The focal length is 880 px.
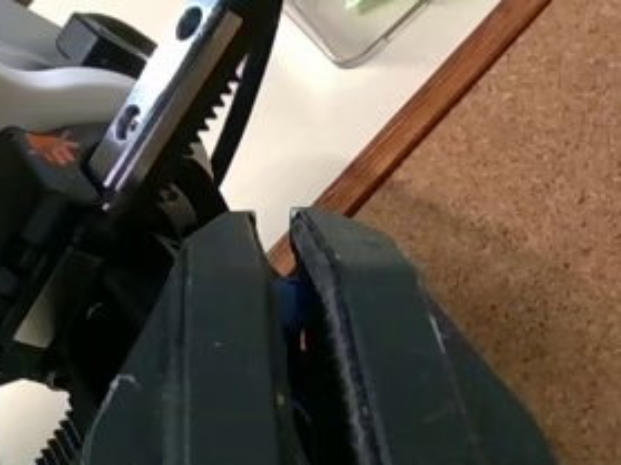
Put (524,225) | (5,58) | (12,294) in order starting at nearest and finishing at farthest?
(12,294) < (5,58) < (524,225)

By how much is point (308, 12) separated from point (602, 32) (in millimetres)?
131

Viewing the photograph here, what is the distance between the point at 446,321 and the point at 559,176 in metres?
0.187

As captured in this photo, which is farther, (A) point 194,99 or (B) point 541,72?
(B) point 541,72

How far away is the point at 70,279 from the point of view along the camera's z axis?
14.7 centimetres

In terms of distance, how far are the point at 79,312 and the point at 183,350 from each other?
9.1 cm

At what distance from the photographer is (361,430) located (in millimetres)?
65

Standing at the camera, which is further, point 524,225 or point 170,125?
point 524,225

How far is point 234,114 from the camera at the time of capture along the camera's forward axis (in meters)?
0.178

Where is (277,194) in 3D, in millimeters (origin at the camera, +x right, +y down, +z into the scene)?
(-13, -15, 346)

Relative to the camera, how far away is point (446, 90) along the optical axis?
300 millimetres

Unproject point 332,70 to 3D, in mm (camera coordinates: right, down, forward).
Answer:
(9, -69, 371)

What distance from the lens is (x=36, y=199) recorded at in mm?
142

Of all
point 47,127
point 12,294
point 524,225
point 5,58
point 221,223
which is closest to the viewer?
point 221,223

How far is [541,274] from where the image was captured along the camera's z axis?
24.0 cm

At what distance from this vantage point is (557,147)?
261 mm

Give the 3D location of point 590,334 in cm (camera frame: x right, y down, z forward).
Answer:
(6.6, 2.4, 22.2)

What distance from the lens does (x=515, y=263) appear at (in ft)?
0.809

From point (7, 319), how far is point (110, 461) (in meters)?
0.089

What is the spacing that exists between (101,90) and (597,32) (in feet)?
0.553

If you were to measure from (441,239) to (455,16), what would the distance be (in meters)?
0.111

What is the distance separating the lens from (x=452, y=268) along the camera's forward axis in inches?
10.21
